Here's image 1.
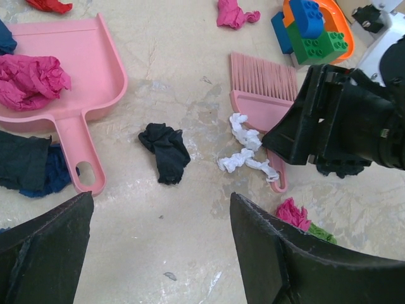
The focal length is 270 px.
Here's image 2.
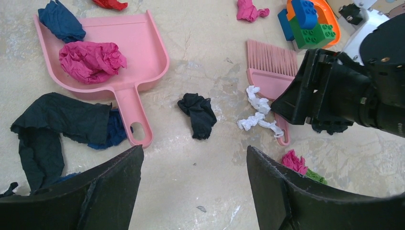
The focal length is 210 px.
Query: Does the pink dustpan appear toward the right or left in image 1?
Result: Left.
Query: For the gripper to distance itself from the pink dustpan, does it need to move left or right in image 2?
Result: Right.
